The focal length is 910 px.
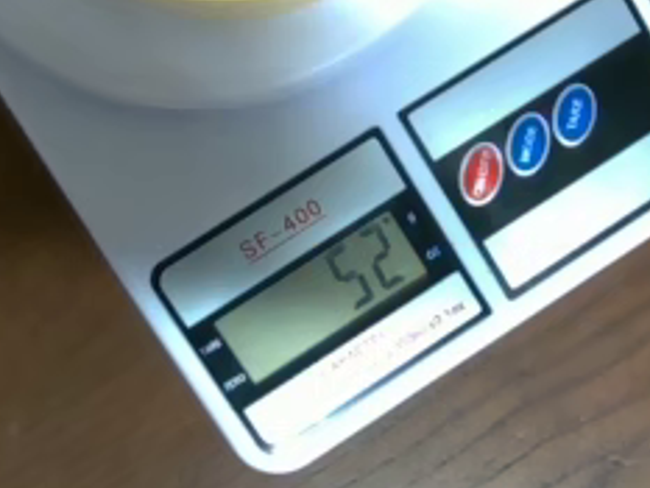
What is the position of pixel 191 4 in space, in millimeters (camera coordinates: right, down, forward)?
(-25, -45, 176)

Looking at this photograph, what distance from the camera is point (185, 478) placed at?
0.776 feet

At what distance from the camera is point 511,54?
22.8 cm

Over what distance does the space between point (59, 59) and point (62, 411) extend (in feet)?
0.30

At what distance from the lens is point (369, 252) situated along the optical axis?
225 mm

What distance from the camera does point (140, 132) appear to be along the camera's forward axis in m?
0.22

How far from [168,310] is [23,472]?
0.06 m

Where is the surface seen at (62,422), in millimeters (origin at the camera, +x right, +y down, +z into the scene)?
(-68, 47, 237)

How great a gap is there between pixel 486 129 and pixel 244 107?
0.06 m

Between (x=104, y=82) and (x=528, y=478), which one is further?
(x=528, y=478)

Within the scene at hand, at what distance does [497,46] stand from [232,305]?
0.09 m

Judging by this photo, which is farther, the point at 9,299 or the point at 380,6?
the point at 9,299

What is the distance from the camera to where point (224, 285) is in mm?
221

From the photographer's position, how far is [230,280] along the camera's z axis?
0.22 metres

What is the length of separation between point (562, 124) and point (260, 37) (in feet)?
0.26

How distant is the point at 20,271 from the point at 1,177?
2.5 centimetres

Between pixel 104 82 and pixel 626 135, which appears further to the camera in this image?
pixel 626 135

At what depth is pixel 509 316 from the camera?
0.750 feet

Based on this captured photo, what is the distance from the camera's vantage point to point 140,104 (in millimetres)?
216

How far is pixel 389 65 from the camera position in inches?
8.88

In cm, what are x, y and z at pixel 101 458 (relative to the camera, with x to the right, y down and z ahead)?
(-5.8, 5.6, 23.6)
